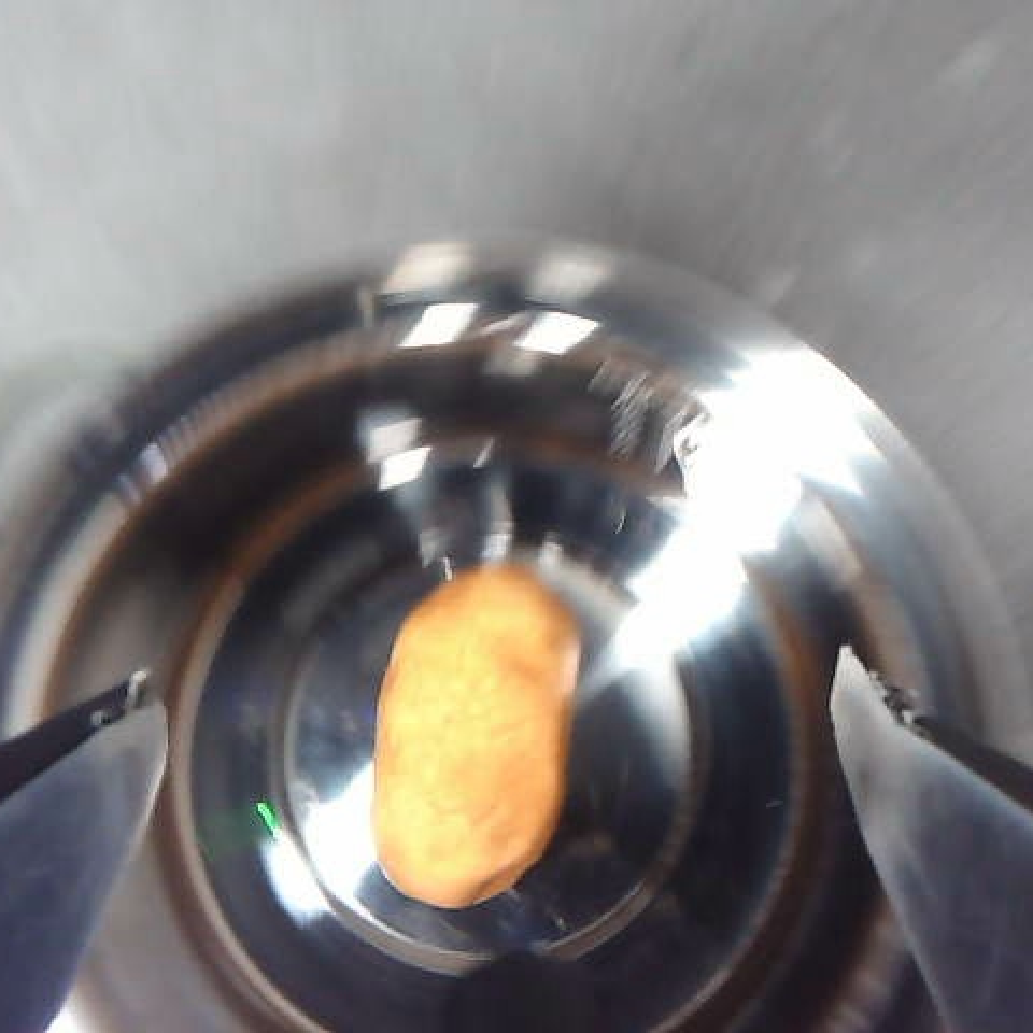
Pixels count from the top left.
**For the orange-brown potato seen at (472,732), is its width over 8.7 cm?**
No.

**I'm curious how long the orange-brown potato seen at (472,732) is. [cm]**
9.0 cm.

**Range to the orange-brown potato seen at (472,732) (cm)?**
24.2 cm.

